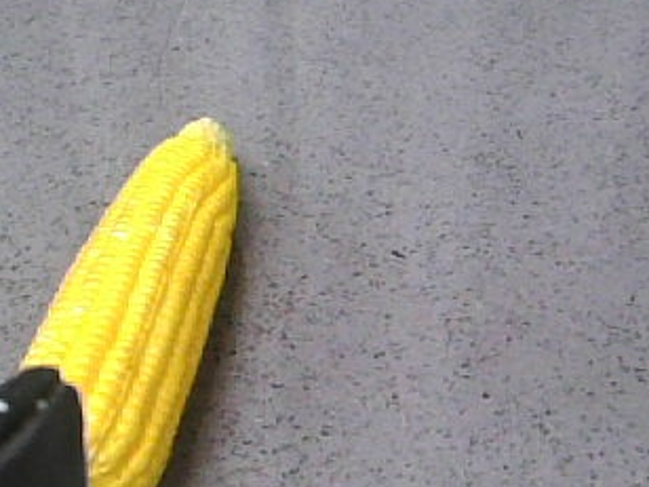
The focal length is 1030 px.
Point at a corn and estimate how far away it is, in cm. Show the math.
Position in the image: (123, 332)
Endpoints: (57, 295), (202, 341)
Size in pixels = sqrt((202 - 57)^2 + (341 - 295)^2) = 152 px
Actual size: about 4.7 cm
Distance from the camera = focal length * actual size / size in pixels = 1030 * 4.7 / 152 = 31.8 cm
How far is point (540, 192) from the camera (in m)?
0.43
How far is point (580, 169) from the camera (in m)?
0.45
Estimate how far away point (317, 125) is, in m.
0.47
